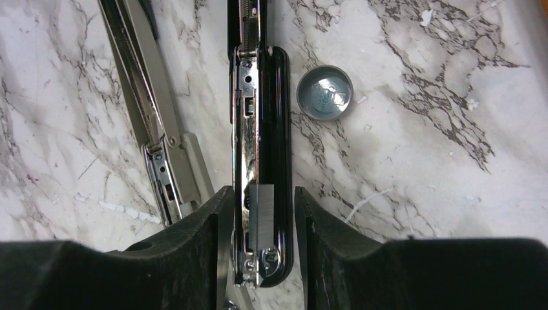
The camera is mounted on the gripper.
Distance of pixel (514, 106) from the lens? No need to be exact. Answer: 150 mm.
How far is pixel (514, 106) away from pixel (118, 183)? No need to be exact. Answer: 271 mm.
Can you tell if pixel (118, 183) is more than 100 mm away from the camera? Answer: Yes.
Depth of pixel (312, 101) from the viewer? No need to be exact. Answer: 167 mm.
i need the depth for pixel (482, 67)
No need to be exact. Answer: 153 mm.
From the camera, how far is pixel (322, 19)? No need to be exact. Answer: 174 mm.
